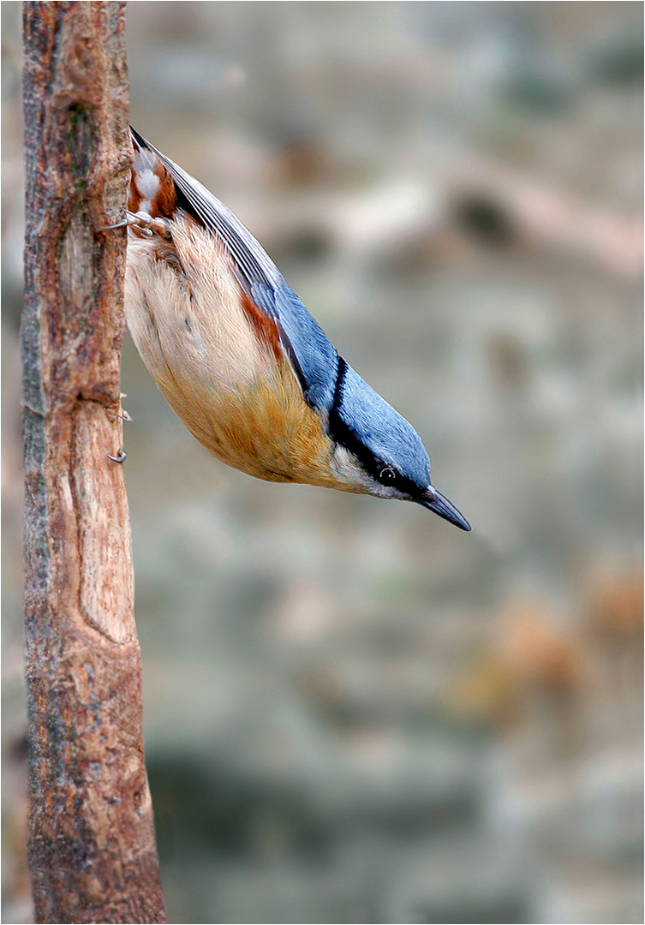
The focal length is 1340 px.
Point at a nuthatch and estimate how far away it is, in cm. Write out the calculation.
Location: (253, 351)
Endpoints: (128, 199), (462, 529)
Span in pixels = sqrt((462 - 128)**2 + (529 - 199)**2) = 470 px
Physical span ~ 12.2 cm
Distance = focal length * physical span / span in pixels = 1340 * 12.2 / 470 = 34.8 cm
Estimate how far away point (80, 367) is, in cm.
28.4
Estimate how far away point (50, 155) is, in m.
0.272
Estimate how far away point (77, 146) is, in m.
0.272
